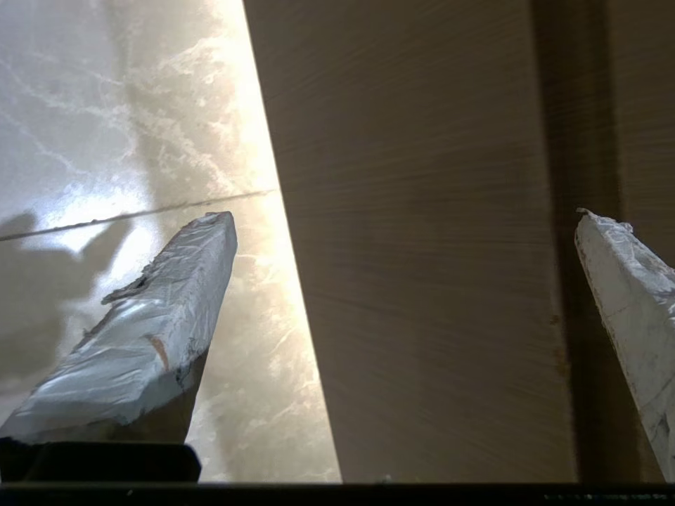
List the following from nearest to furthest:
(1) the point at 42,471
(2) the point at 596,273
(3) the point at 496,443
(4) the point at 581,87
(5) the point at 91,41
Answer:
1. (1) the point at 42,471
2. (2) the point at 596,273
3. (4) the point at 581,87
4. (3) the point at 496,443
5. (5) the point at 91,41

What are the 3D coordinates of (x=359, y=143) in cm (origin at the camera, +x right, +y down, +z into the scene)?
(1.5, -7.2, 29.8)

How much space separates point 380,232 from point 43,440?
0.25 meters

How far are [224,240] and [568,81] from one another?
0.15 m

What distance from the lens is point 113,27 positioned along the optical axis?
0.53m

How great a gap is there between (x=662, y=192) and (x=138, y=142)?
533 millimetres

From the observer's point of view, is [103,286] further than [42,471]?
Yes

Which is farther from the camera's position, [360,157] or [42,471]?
[360,157]

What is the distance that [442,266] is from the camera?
0.853 feet

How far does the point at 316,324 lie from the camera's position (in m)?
0.42

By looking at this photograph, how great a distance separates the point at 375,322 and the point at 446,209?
120mm

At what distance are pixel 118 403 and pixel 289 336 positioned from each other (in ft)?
1.96

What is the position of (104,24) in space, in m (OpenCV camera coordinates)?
(-0.258, -0.253, 0.522)

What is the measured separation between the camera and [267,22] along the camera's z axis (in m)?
0.36

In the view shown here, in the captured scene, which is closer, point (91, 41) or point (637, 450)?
point (637, 450)

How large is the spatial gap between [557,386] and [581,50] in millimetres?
151

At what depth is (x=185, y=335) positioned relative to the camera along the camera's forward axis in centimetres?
8.8

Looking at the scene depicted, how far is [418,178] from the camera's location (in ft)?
0.85

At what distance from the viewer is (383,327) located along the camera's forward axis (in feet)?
1.07

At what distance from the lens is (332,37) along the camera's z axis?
0.966ft

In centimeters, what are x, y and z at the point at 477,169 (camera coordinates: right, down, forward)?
(7.0, -4.2, 22.2)

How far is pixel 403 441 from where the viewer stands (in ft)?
1.12

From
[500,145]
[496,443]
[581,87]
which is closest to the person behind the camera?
[581,87]
